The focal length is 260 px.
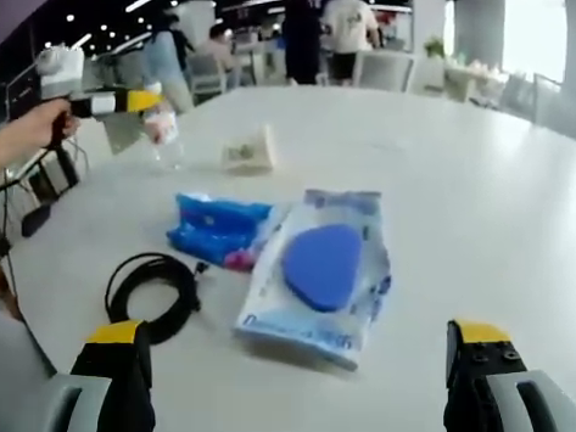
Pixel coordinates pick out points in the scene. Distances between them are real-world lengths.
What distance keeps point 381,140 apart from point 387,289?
1.230ft

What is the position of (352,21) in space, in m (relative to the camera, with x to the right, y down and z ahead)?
(0.621, -1.925, 1.962)

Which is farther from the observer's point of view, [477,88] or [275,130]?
[477,88]

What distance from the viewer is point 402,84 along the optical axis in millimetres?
1429

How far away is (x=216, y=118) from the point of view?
72.2 cm

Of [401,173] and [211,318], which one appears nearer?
[211,318]

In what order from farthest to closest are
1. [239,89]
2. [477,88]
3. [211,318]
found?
[477,88]
[239,89]
[211,318]

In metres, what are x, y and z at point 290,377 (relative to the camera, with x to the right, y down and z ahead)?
(0.001, 0.126, 0.173)

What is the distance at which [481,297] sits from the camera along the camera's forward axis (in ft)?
0.652

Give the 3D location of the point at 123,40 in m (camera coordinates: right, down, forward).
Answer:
(-3.482, -3.627, 3.635)

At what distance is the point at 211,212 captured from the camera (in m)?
0.295

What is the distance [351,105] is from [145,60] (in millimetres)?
2703

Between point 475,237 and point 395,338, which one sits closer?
point 395,338

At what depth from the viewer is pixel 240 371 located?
0.179m

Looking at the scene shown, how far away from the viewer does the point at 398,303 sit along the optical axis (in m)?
0.215

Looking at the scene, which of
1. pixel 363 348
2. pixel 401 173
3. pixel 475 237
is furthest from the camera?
pixel 401 173

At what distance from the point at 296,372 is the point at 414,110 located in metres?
0.777

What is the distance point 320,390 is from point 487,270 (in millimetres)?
219

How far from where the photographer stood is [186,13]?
376.6cm

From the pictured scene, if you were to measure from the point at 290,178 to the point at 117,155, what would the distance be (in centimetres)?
54.2

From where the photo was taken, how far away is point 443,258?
248 mm

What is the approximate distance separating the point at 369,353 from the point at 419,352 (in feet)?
0.144

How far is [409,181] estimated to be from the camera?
14.62 inches
